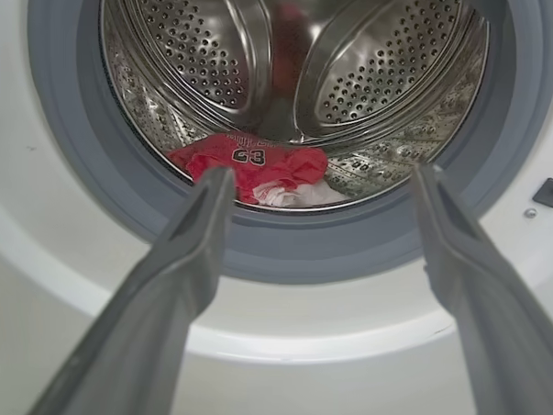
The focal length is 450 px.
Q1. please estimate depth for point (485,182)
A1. Depth: 323 millimetres.

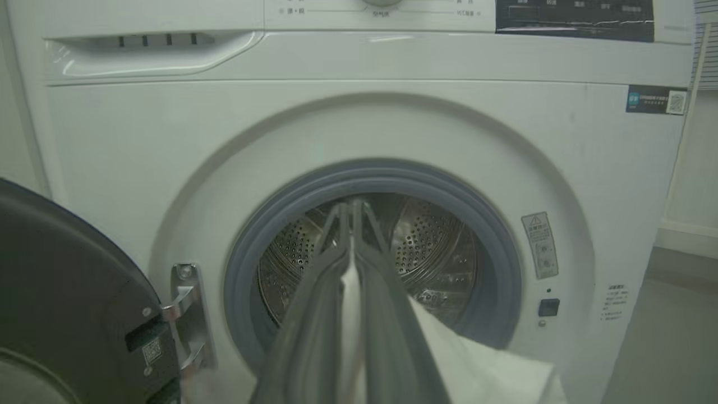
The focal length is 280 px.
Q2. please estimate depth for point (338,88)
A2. Depth: 234 millimetres.

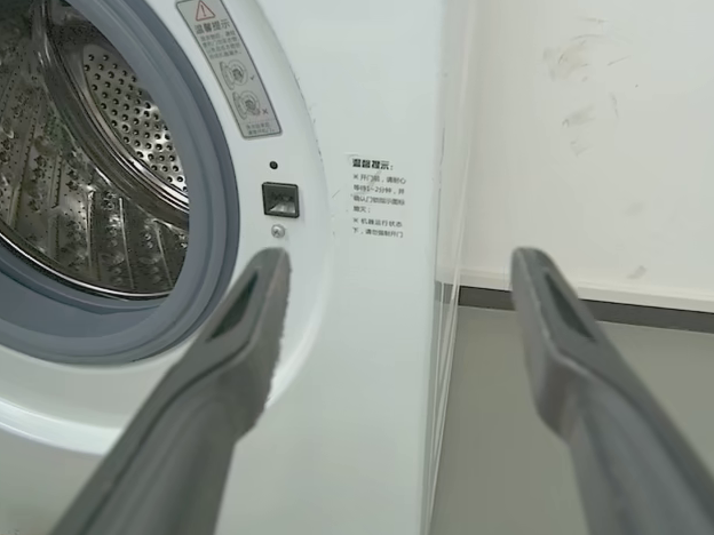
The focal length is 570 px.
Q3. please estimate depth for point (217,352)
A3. Depth: 87 millimetres.

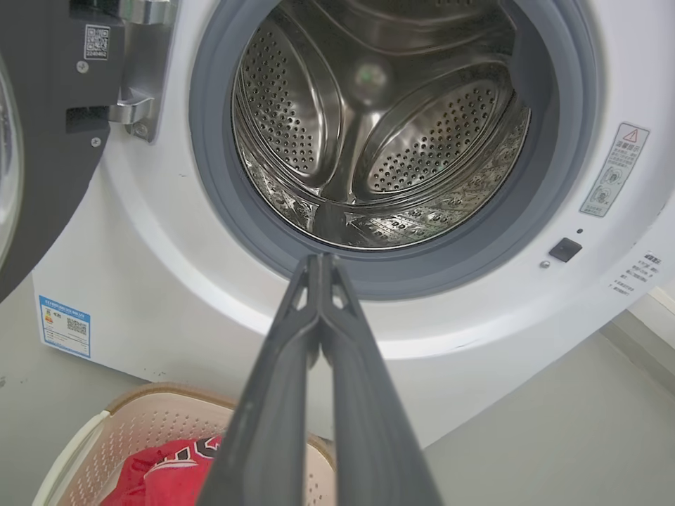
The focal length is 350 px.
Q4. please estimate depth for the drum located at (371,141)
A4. Depth: 677 millimetres.

